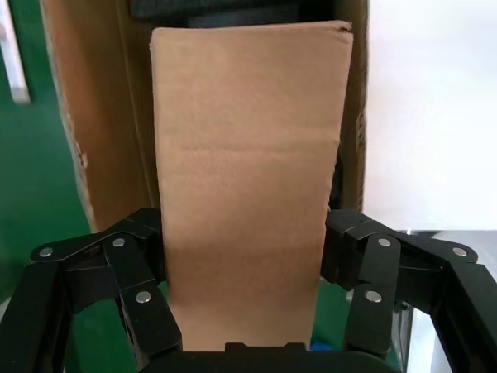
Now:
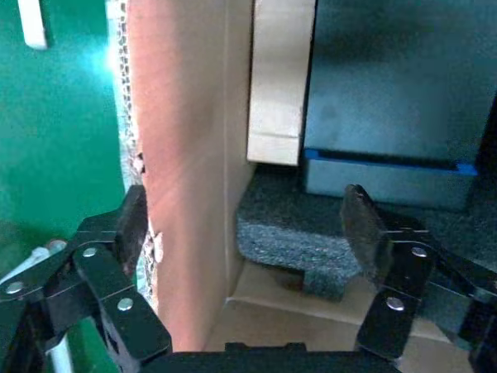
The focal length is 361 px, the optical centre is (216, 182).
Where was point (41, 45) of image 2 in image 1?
[26, 101]
